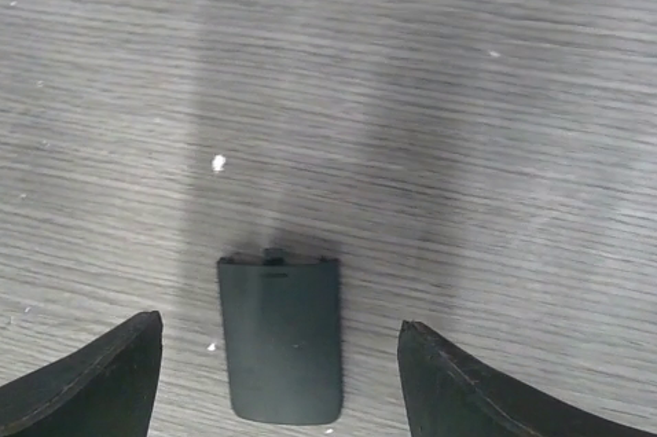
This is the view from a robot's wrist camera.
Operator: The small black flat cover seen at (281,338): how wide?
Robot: It's about 1.5 in across.
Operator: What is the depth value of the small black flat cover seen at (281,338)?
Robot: Its depth is about 6.7 in.
